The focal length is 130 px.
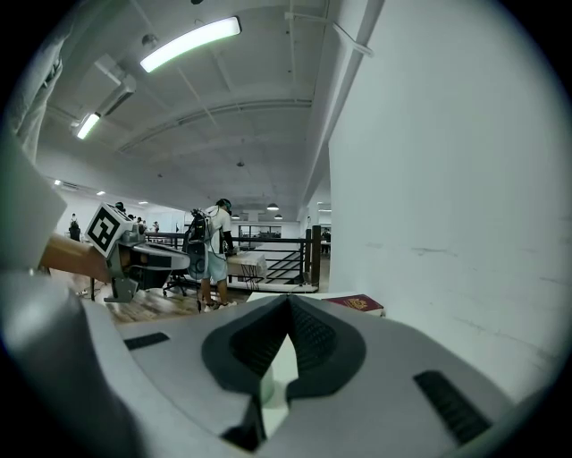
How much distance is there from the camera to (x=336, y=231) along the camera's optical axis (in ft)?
3.851

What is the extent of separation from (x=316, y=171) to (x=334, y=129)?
103.1 cm

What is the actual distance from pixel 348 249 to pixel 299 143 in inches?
134.11

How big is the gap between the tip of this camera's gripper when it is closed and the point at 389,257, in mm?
563

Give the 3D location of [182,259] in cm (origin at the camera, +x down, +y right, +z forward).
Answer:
(5.4, -18.9, 19.9)

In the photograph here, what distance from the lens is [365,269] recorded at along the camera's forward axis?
0.658 metres

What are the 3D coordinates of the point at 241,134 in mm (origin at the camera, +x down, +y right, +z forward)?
(-2335, -1173, 2820)

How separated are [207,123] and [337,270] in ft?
12.057

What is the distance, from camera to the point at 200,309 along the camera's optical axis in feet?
5.343

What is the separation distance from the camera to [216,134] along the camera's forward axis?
2.668 m

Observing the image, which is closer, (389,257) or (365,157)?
(389,257)

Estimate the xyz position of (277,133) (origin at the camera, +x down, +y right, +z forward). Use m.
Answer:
(-2.342, -0.291, 2.890)

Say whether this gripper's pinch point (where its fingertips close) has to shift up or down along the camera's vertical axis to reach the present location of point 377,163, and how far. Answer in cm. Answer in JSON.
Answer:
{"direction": "up", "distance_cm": 37.1}

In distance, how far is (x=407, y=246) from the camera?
14.85 inches

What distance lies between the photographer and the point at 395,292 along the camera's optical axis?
0.411 m

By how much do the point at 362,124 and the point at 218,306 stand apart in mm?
2625

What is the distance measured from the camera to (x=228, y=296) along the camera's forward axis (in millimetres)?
2149

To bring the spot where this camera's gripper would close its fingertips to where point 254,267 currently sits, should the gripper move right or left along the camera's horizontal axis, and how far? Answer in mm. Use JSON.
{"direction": "left", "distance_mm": 554}

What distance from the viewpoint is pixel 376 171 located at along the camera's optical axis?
0.556m

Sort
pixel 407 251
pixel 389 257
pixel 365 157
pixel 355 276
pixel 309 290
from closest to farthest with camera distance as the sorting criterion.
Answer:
pixel 407 251
pixel 389 257
pixel 365 157
pixel 355 276
pixel 309 290

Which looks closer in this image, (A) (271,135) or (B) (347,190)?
(B) (347,190)

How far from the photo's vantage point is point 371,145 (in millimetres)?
571

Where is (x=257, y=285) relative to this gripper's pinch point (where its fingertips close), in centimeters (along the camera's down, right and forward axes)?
(101.3, -58.9, 229.5)

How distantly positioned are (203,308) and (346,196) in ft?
7.853

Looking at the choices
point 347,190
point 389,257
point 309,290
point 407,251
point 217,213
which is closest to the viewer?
point 407,251

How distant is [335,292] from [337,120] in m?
1.572

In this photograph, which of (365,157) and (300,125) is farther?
(300,125)
